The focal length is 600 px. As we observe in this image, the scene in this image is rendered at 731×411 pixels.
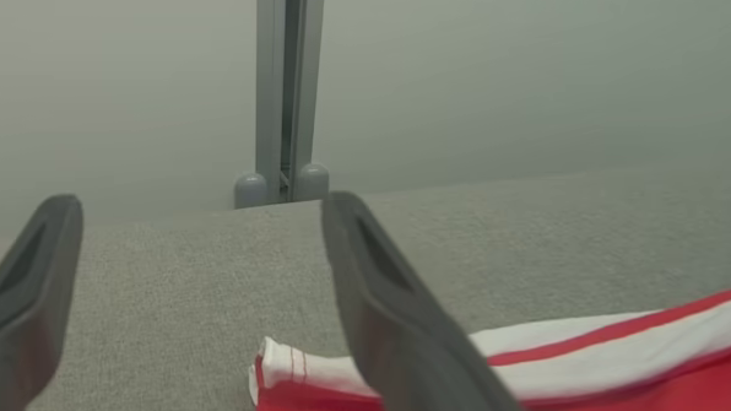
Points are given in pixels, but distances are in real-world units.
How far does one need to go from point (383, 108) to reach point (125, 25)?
1.031 feet

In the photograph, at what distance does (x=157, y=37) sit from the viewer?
0.582 m

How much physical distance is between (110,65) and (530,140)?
0.523 metres

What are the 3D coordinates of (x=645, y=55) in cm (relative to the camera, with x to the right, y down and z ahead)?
(32.7, -18.1, 80.4)

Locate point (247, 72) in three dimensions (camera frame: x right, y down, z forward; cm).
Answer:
(-12.6, -14.3, 63.9)

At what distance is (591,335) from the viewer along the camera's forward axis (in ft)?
0.994

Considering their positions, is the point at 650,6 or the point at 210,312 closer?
the point at 210,312

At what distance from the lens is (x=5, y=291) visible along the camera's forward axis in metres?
0.073

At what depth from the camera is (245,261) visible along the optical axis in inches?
14.12

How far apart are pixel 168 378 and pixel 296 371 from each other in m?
0.067

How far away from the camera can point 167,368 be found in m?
0.273

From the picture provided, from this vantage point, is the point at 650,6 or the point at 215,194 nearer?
the point at 215,194

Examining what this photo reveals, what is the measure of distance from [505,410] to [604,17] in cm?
76.7

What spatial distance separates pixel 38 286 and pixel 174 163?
2.028 ft

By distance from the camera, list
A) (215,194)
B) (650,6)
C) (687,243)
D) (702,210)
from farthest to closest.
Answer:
(650,6)
(215,194)
(702,210)
(687,243)

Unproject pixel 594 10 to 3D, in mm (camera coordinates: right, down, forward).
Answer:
(253, -222, 747)

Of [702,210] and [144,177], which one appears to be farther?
[144,177]

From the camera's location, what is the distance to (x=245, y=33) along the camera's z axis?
24.22 inches

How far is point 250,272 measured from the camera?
348 mm

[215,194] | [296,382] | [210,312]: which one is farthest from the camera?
[215,194]

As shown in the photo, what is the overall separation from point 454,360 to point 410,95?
673 mm

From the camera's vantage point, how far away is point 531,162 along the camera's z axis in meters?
0.840

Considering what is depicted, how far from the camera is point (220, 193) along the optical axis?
0.705 meters
